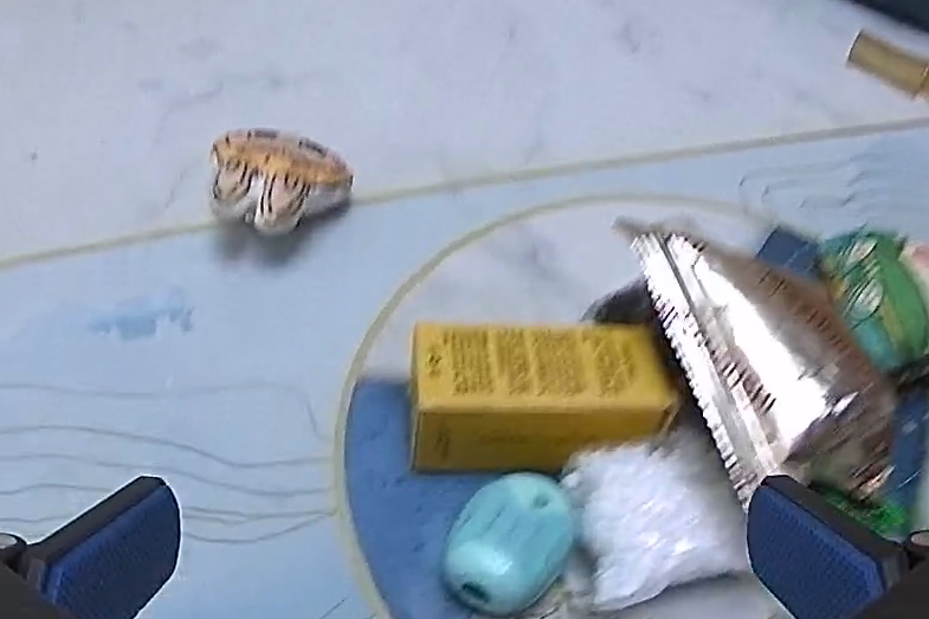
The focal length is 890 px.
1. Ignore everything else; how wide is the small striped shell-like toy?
approx. 0.050 meters
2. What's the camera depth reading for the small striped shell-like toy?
approx. 0.295 meters
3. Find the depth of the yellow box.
approx. 0.236 meters
